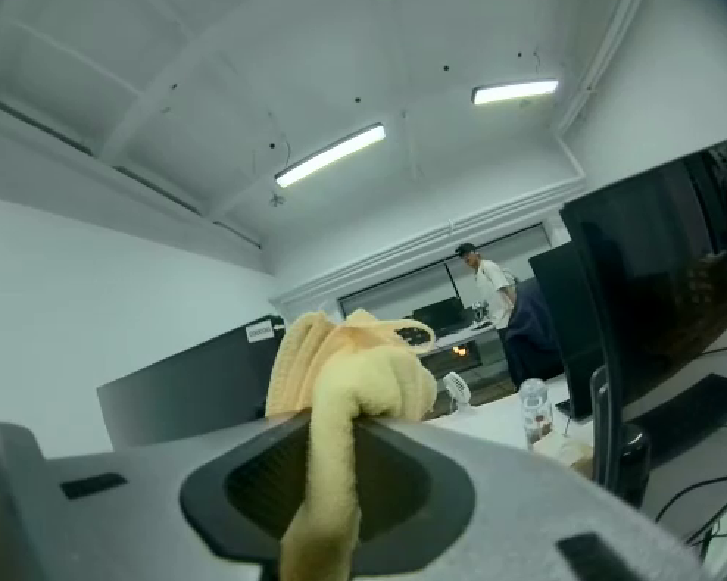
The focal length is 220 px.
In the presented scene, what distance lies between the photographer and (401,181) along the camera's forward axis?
3.311m

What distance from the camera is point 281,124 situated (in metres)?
2.027

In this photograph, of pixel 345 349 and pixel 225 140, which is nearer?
pixel 345 349

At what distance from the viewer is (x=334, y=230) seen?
11.484 feet

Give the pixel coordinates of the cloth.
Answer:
(343, 371)

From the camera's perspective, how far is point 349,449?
86 millimetres

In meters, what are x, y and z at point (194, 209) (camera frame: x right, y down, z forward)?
(-2.231, -1.137, 2.398)

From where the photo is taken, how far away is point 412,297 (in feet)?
11.336

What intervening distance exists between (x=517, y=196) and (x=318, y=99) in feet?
8.876

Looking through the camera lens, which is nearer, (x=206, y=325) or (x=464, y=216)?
(x=206, y=325)

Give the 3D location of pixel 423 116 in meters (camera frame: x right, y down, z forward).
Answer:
(0.812, -2.185, 2.430)

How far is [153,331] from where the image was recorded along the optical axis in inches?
50.41

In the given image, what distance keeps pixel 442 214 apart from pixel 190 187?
350.1 cm

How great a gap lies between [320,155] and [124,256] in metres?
2.007

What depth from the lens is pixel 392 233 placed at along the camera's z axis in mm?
3305

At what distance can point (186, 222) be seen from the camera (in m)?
2.294

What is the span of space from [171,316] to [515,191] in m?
4.533

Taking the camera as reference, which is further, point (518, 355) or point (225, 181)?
point (225, 181)
